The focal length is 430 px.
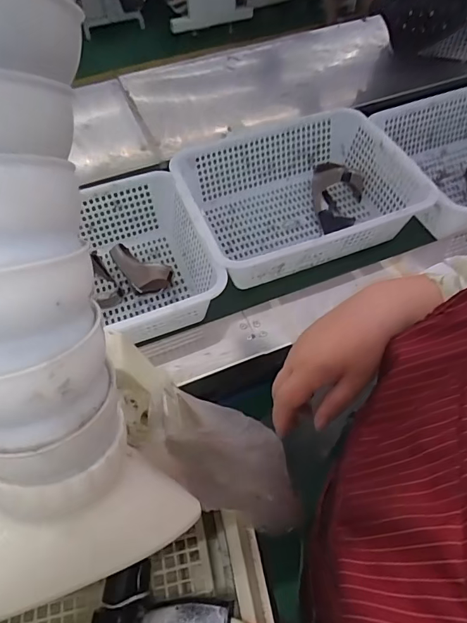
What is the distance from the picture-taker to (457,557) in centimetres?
20.4

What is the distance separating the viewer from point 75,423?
19.2 cm

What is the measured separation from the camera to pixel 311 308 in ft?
2.25

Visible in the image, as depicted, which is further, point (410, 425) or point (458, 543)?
point (410, 425)

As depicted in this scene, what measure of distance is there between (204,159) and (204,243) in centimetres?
22.0

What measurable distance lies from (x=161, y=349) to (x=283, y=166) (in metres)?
0.46

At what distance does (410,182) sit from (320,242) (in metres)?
0.24

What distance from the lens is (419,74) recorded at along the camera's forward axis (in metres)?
1.04

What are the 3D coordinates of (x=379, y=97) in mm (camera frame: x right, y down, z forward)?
(348, -509, 1029)

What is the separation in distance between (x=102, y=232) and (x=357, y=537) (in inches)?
25.75

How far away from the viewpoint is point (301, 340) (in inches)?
14.86

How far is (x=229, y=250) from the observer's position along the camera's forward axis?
2.581 ft

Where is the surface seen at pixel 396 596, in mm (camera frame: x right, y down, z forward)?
(88, 153, 233)

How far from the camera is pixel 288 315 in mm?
677

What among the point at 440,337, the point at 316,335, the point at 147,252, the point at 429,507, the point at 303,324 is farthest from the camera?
the point at 147,252

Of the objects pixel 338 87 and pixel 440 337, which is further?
pixel 338 87

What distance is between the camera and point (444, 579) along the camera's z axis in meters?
0.21

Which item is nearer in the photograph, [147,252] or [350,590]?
[350,590]

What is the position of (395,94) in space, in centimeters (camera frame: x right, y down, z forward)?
(38.9, -52.2, 104.3)

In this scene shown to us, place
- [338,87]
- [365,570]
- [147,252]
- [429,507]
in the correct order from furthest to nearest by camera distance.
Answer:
[338,87]
[147,252]
[365,570]
[429,507]

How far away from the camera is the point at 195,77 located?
1.05m

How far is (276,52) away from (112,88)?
0.43 metres

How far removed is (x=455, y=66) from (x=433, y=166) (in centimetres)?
37.0
